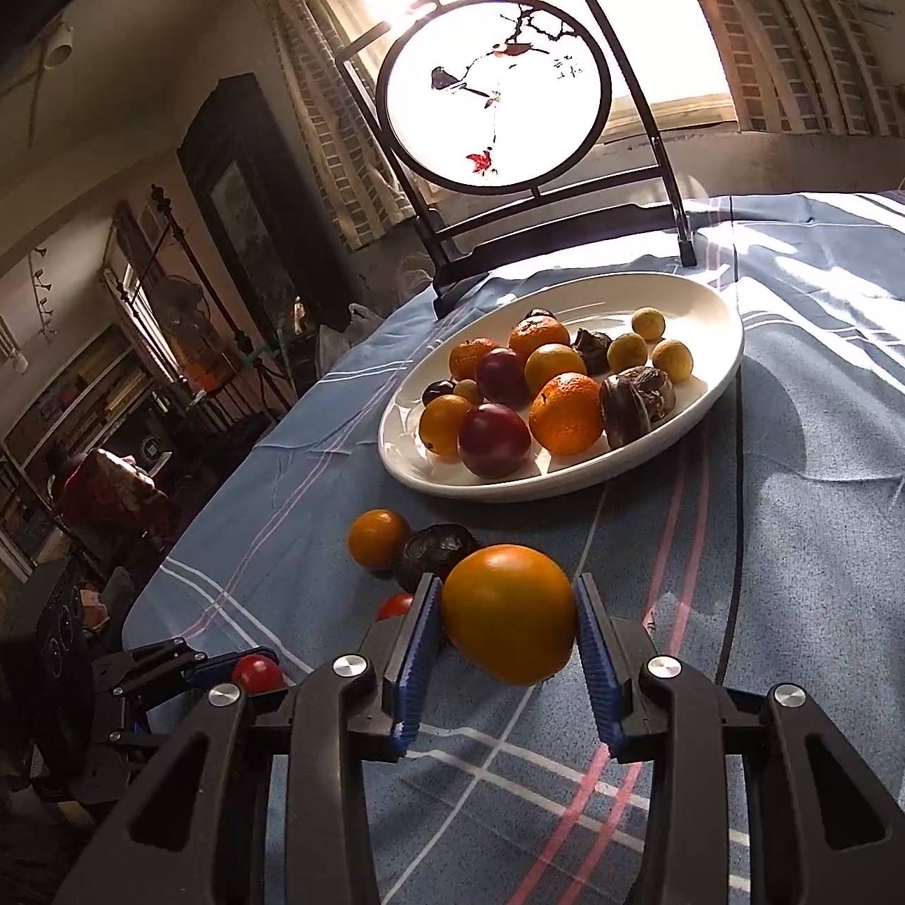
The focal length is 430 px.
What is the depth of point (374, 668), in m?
0.080
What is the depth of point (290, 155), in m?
1.195
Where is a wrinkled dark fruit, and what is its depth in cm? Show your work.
Position in the image: (437, 548)
Edges: (399, 583), (462, 526)
Size in the image = √((462 - 399)² + (583 - 526)²) = 85 px
True size ≈ 4.2 cm
Distance from the camera = focal length · true size / size in the image = 430 · 4.2 / 85 = 21.2 cm
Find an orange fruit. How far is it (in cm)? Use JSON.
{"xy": [507, 601], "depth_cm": 10.6}
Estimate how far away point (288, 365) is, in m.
1.742
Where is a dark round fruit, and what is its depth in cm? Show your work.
Position in the image: (496, 440)
Edges: (458, 442), (530, 442)
Size in the image = 530 - 458 = 72 px
True size ≈ 4.0 cm
Distance from the camera = focal length · true size / size in the image = 430 · 4.0 / 72 = 23.9 cm
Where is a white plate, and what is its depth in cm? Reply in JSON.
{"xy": [601, 304], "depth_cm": 33.9}
